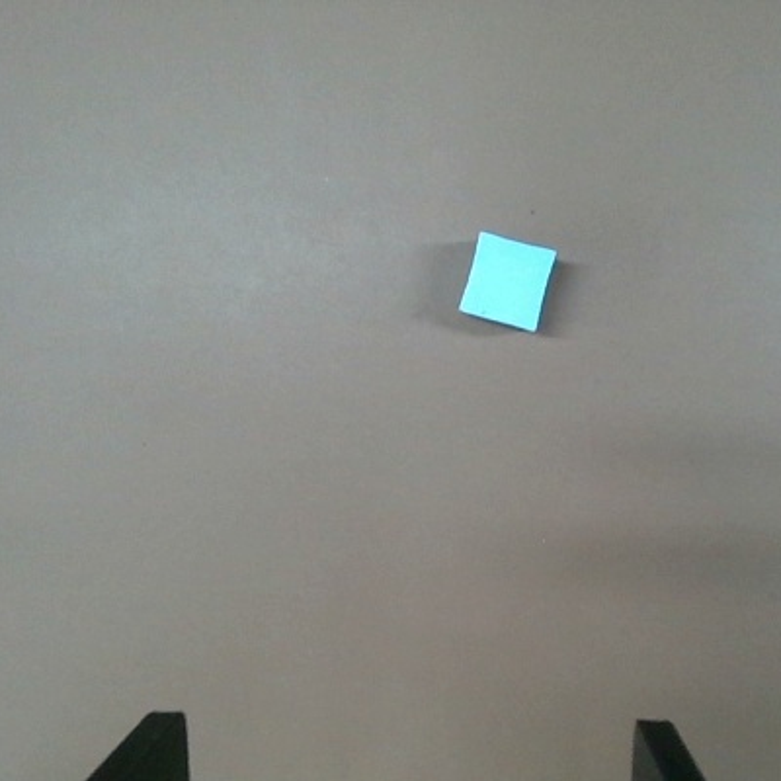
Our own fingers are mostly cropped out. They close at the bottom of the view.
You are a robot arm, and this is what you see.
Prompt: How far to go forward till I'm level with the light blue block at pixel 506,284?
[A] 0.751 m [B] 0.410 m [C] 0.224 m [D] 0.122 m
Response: [B] 0.410 m

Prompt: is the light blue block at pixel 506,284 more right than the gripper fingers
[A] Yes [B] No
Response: [A] Yes

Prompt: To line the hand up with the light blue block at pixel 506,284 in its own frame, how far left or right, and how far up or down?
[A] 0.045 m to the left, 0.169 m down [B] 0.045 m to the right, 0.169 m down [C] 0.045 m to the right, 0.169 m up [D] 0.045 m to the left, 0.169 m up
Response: [C] 0.045 m to the right, 0.169 m up

